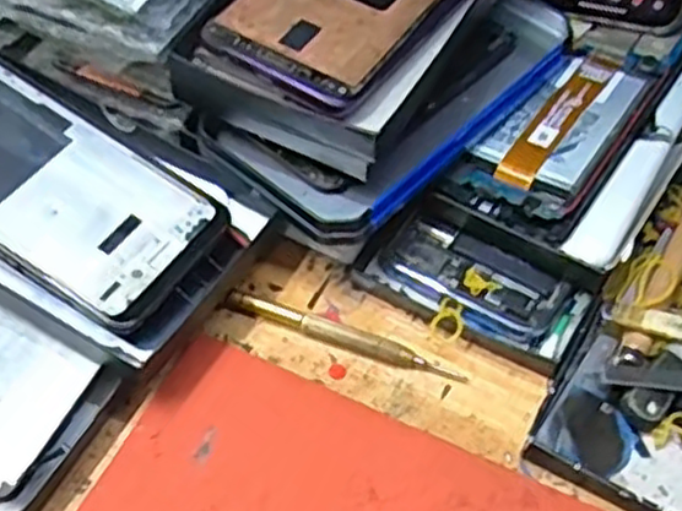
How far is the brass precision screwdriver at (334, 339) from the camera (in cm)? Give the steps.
Opposite edges: (226, 298), (467, 378)
True size across the line of sight ≈ 10.8 cm
Apparent size = √((467 − 226)² + (378 − 298)²) = 254 px
Focal length ≈ 860 px
Depth = focal length × true size / apparent size = 860 × 10.8 / 254 = 36.6 cm
